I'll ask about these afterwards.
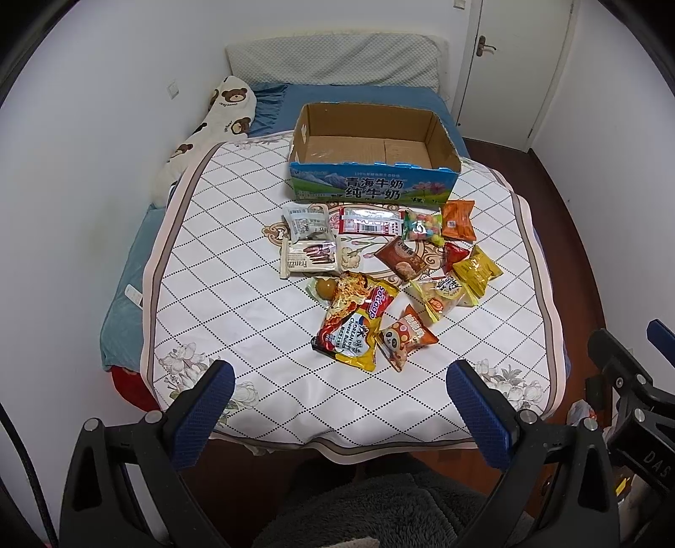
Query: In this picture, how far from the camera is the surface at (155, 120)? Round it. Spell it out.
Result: eighty-one centimetres
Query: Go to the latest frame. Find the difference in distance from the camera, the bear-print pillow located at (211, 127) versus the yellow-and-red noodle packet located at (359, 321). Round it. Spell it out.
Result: seventy-three centimetres
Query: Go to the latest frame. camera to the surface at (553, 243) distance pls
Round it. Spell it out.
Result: one hundred thirty-five centimetres
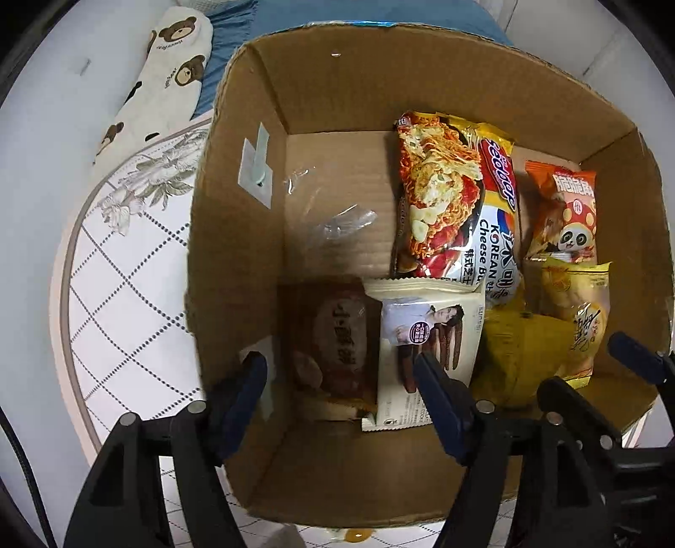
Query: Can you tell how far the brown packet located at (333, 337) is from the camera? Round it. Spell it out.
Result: seventeen centimetres
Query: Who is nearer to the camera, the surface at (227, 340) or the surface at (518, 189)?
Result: the surface at (227, 340)
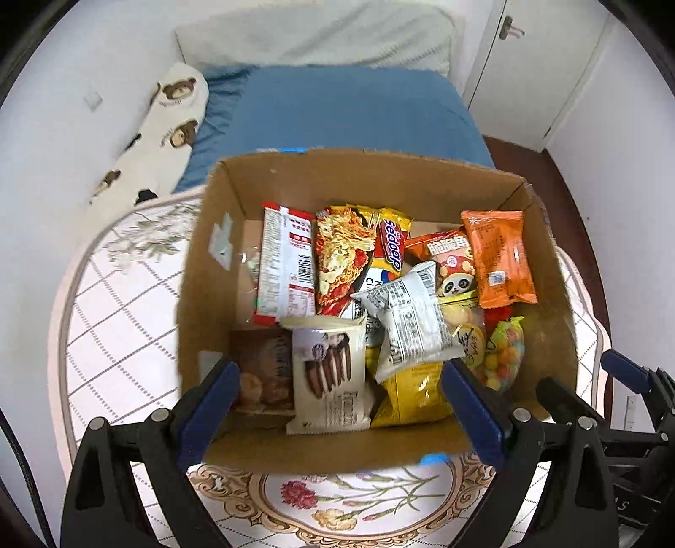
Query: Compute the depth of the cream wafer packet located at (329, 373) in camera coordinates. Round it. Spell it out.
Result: twenty-one centimetres
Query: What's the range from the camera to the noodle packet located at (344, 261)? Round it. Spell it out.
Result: twenty-four centimetres
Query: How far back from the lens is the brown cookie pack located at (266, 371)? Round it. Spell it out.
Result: twenty-three centimetres
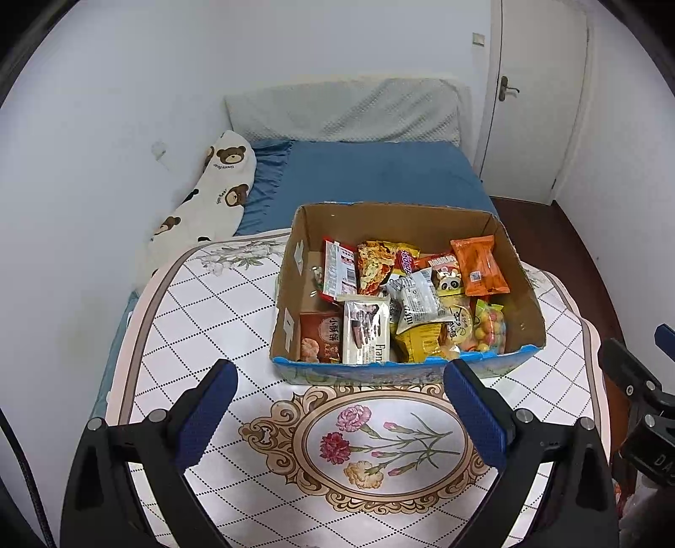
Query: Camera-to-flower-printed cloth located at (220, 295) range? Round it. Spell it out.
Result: thirty-nine centimetres
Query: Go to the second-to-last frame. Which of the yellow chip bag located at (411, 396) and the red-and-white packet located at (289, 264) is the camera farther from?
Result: the red-and-white packet
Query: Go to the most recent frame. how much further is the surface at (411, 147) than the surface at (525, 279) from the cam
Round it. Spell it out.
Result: one hundred nine centimetres
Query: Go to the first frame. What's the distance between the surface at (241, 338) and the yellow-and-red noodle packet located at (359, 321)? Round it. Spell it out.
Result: eighteen centimetres
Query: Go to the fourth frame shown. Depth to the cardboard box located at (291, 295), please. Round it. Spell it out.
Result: thirty-six centimetres
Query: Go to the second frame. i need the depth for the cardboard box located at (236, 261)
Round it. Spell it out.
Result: twelve centimetres
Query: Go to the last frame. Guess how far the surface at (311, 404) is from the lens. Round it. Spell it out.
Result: thirty-three centimetres
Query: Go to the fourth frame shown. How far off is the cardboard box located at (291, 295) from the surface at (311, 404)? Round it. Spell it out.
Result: fifteen centimetres
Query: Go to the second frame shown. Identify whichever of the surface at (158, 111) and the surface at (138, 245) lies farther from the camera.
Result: the surface at (158, 111)
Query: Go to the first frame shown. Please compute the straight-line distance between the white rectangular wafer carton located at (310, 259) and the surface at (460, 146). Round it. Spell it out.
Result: one hundred fourteen centimetres
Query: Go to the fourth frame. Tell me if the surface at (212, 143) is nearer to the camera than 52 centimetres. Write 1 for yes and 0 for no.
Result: 0
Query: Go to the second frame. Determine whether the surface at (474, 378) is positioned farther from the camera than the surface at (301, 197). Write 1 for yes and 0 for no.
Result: 0
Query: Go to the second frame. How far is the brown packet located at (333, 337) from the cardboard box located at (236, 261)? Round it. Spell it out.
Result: eight centimetres
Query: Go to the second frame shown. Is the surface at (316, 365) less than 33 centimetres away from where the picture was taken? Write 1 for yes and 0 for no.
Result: 1
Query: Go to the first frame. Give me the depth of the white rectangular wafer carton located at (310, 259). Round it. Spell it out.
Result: forty-one centimetres
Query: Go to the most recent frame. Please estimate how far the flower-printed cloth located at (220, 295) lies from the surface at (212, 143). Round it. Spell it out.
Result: one hundred forty-one centimetres
